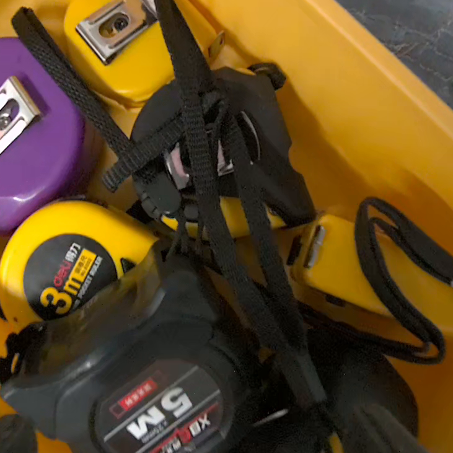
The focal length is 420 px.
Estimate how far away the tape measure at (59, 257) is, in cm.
15.5
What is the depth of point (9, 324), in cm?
16.7
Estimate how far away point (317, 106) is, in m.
0.16
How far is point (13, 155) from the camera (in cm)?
16.6
